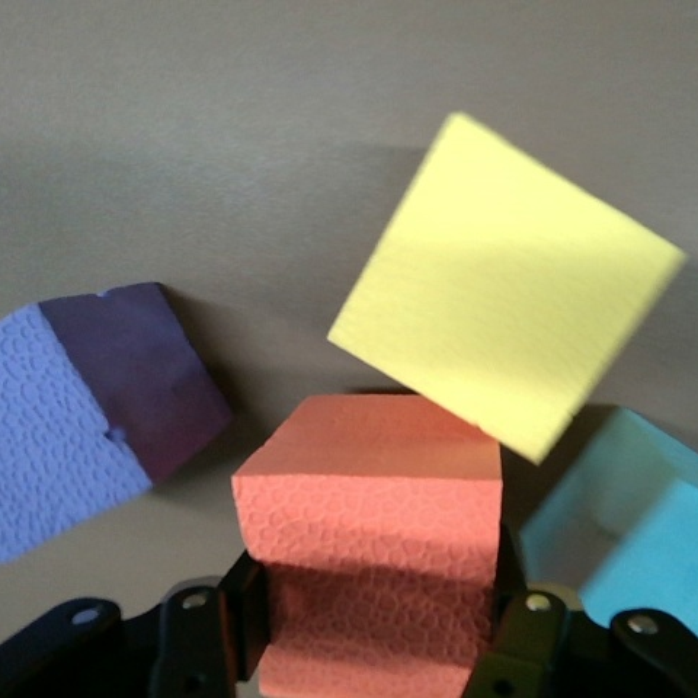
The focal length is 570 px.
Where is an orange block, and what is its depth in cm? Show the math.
Pixel: (368, 500)
Endpoints: (246, 546), (496, 546)
Size in the image = 496 - 246 = 250 px
Real size: about 5.6 cm
Distance from the camera = focal length * real size / size in the image = 570 * 5.6 / 250 = 12.8 cm
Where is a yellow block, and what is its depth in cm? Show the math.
Pixel: (505, 287)
Endpoints: (390, 223), (612, 359)
Size in the image = sqrt((612 - 390)^2 + (359 - 223)^2) = 260 px
Real size: about 6.0 cm
Distance from the camera = focal length * real size / size in the image = 570 * 6.0 / 260 = 13.2 cm
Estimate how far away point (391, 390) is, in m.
0.206
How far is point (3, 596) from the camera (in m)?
0.241
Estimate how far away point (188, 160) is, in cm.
19.4
